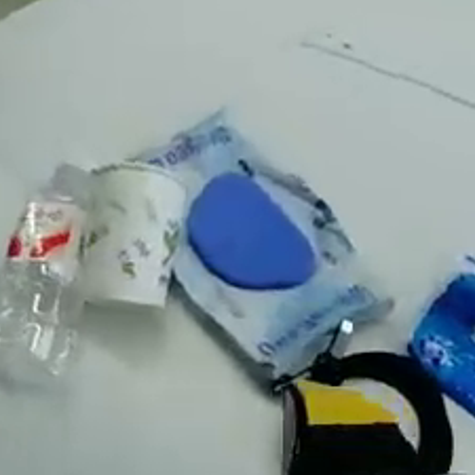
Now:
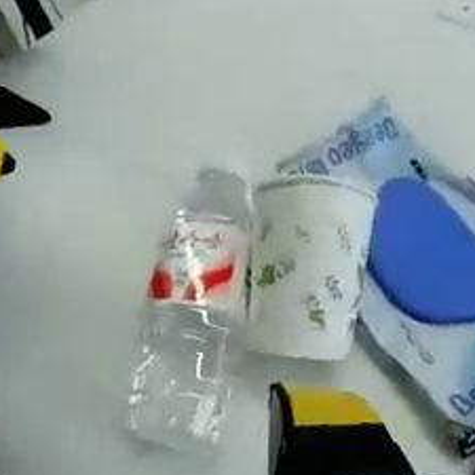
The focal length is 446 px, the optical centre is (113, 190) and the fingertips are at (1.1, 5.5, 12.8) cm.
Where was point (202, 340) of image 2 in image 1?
[43, 288]
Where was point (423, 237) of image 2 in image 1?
[243, 221]
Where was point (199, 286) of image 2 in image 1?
[39, 246]
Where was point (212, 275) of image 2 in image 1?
[50, 239]
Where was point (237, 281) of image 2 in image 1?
[72, 245]
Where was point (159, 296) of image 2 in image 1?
[12, 256]
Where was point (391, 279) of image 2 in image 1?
[209, 252]
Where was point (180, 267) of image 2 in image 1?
[28, 233]
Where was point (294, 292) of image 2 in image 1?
[110, 250]
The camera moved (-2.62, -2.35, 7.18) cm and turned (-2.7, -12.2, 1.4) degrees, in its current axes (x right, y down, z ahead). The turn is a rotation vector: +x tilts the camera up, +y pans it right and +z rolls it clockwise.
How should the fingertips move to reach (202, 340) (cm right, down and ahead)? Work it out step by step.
Same point in image 1: (43, 288)
Lens distortion: too large to triangulate
Depth by eye ≈ 19.8 cm
Right of the camera ≈ 4.1 cm
Down from the camera ≈ 7.1 cm
Offset = (right, down, depth) - fingertips = (4.1, 7.1, 19.8) - (1.1, 5.5, 12.8) = (3.0, 1.6, 7.0) cm
Would closing now pinch that exact spot? no
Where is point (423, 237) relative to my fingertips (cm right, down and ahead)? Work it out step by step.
Same point in image 1: (243, 221)
Lens distortion: too large to triangulate
Depth by eye ≈ 21.9 cm
Right of the camera ≈ 18.5 cm
Down from the camera ≈ 2.8 cm
Offset = (right, down, depth) - fingertips = (18.5, 2.8, 21.9) - (1.1, 5.5, 12.8) = (17.4, -2.7, 9.1) cm
Would closing now pinch that exact spot? no
